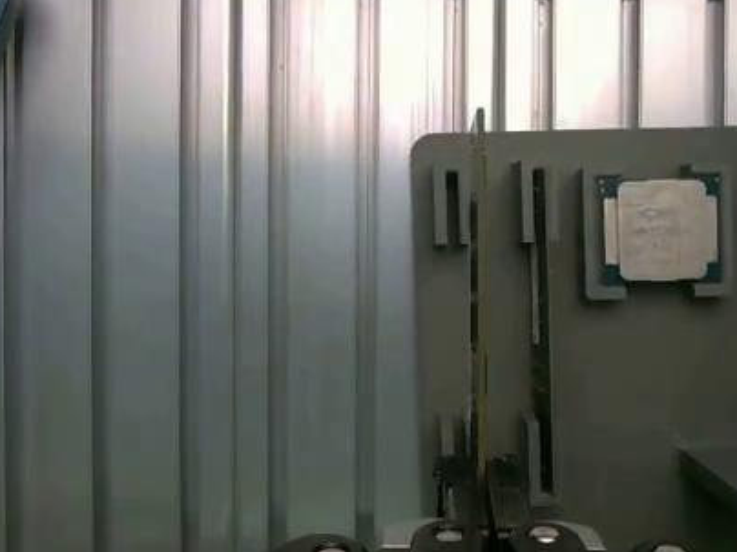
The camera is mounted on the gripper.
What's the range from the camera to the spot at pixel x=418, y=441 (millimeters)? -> 324mm.
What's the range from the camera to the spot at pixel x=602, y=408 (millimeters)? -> 313mm.
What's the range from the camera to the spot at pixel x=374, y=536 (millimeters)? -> 328mm.
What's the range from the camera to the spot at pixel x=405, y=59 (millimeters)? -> 321mm.
